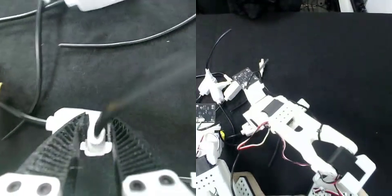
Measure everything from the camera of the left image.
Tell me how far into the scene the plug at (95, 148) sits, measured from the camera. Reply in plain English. Roughly 12.1 centimetres.
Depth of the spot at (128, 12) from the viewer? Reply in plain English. Roughly 14.9 centimetres from the viewpoint.
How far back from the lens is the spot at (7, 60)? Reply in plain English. Its depth is about 16.9 centimetres.
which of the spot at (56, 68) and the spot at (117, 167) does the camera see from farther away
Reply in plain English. Farther: the spot at (56, 68)
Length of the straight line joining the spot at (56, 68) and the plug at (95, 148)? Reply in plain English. Around 7.9 centimetres, point to point.
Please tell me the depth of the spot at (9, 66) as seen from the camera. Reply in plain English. The camera is 16.9 centimetres from the spot at (9, 66).
